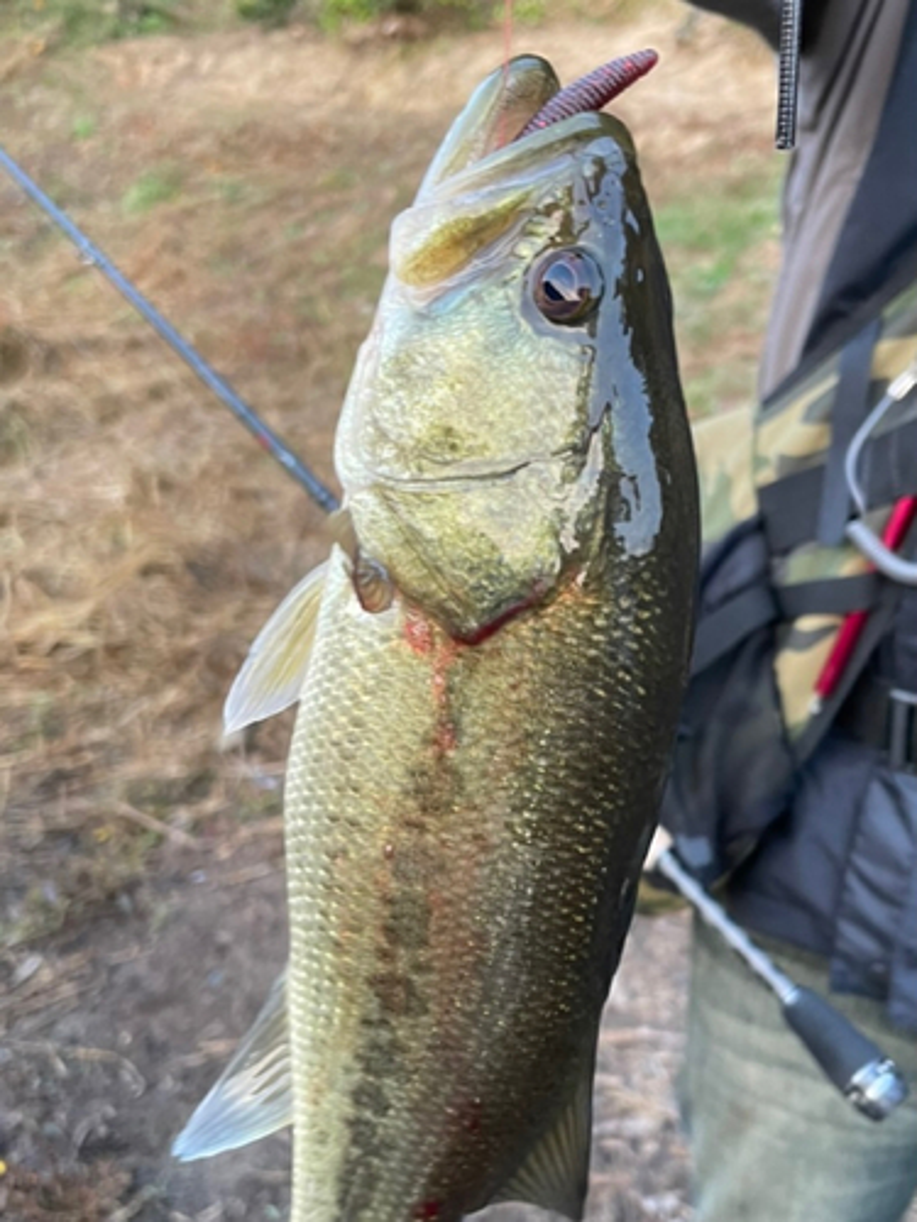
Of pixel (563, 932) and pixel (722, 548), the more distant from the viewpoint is pixel (722, 548).
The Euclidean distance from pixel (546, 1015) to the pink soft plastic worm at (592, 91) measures 199 millimetres.
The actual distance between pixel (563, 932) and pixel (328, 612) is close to 87 millimetres.
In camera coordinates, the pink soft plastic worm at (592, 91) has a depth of 363 millimetres.
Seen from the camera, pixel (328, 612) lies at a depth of 383 millimetres.
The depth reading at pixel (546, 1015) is 381 millimetres.
